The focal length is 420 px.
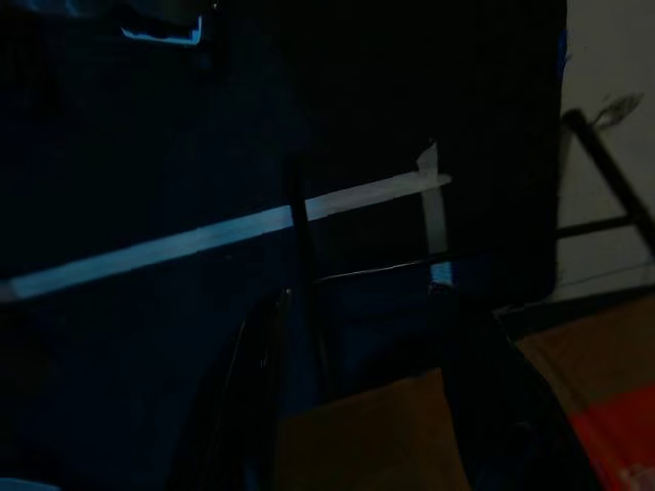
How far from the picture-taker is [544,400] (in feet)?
0.226

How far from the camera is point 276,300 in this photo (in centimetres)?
9.7

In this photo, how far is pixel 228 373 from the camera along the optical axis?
0.074 m

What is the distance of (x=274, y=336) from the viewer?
0.278 ft
